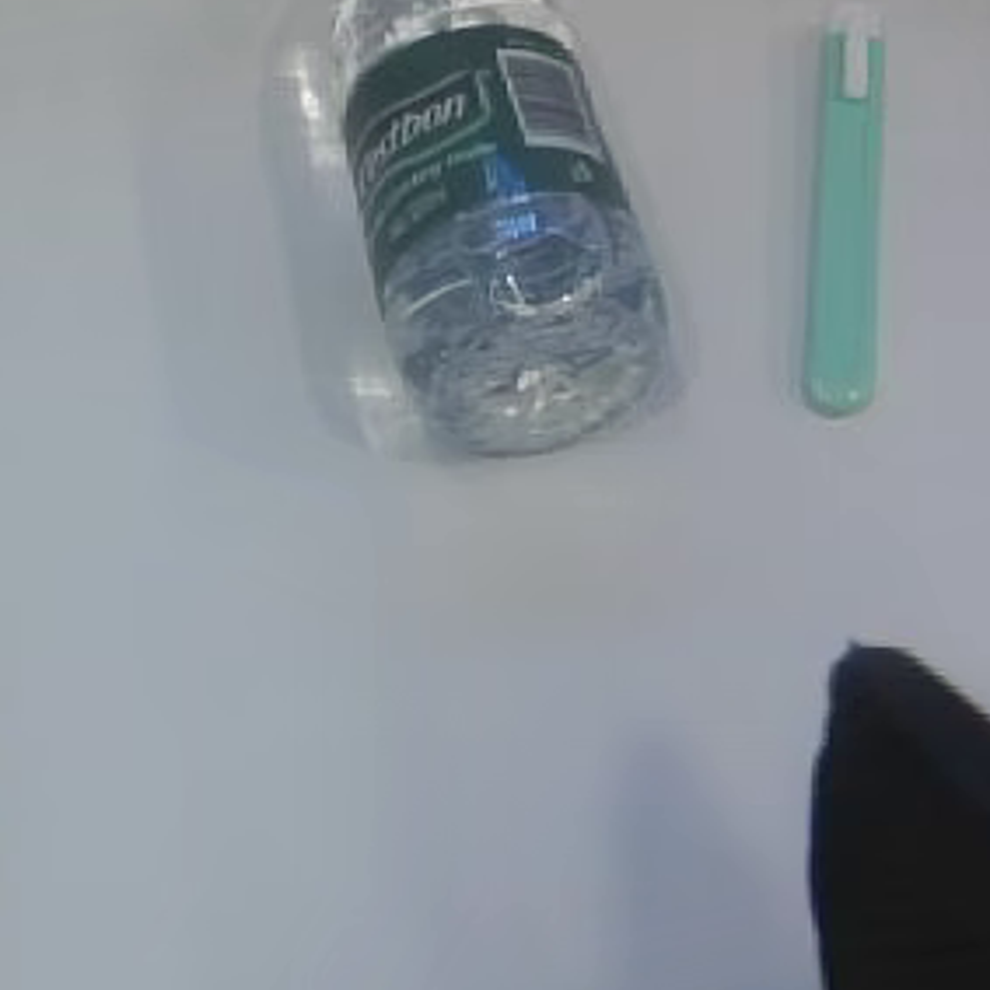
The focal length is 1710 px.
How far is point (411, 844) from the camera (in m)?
0.336
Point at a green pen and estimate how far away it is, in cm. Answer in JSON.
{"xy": [851, 134], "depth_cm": 44.1}
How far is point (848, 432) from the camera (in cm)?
39.1
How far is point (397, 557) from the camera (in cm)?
37.5
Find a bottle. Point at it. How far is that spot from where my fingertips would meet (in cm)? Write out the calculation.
Where the fingertips would meet: pixel (389, 775), depth: about 12.0 cm
Bottle: pixel (515, 281), depth: about 35.9 cm
Forward = object depth - fingertip depth = 35.9 - 12.0 = 23.9 cm
Right of the fingertips: about 3.1 cm
Down from the fingertips: about -4.0 cm
Distance = sqrt(forward^2 + right^2 + down^2) = sqrt(23.9^2 + 3.1^2 + (-4.0)^2) = 24.4 cm
